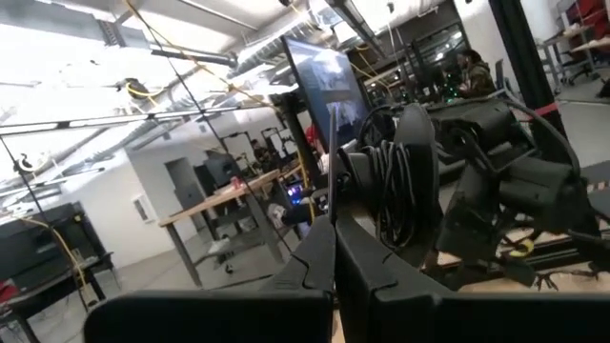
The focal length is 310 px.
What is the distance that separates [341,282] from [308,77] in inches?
41.96

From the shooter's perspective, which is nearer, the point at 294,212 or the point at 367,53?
the point at 294,212

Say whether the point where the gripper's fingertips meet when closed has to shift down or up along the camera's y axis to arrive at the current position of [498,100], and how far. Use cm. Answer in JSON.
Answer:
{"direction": "up", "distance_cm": 11.4}

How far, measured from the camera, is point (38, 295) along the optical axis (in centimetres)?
208.2

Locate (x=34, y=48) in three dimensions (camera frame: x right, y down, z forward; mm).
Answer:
(-2359, -1095, 2647)

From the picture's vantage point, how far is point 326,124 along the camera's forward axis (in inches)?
43.51

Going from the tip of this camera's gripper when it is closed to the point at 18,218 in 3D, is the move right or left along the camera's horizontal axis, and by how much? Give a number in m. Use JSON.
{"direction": "left", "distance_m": 2.007}

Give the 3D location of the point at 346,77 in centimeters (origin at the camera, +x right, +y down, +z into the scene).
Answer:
(18.6, -46.4, 147.7)

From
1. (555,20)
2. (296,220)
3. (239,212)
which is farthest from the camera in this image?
(555,20)

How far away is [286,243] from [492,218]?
3116 mm

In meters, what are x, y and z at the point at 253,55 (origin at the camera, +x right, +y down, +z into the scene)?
(-0.838, -1.831, 4.747)

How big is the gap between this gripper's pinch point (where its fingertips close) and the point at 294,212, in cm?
303.9

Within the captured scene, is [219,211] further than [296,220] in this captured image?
Yes

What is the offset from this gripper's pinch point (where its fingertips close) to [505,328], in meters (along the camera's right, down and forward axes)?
(0.013, -0.001, -0.074)

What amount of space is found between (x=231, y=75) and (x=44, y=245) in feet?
11.596

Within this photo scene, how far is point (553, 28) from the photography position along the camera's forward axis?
188.58 inches

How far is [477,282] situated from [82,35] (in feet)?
11.176

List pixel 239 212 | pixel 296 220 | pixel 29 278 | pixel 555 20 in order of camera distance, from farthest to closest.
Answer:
1. pixel 555 20
2. pixel 239 212
3. pixel 296 220
4. pixel 29 278

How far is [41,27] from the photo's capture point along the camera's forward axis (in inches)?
94.32

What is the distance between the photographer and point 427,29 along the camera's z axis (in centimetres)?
492.0

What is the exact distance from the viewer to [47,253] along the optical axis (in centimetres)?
217.3

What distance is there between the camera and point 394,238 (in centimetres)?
12.6

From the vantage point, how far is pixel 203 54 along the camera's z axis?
431.5cm

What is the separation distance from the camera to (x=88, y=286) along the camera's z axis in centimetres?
238.2

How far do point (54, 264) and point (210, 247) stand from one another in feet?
5.403

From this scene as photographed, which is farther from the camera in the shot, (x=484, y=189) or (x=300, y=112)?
(x=300, y=112)

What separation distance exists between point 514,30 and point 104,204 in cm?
615.7
